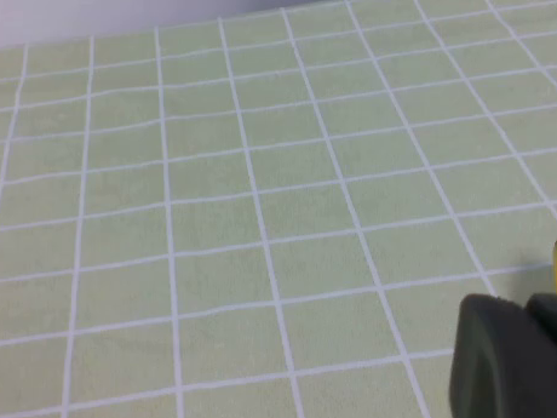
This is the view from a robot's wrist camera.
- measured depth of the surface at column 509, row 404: 7.9 cm
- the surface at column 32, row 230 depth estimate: 40.3 cm
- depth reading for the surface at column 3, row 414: 32.0 cm
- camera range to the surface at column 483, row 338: 10.0 cm
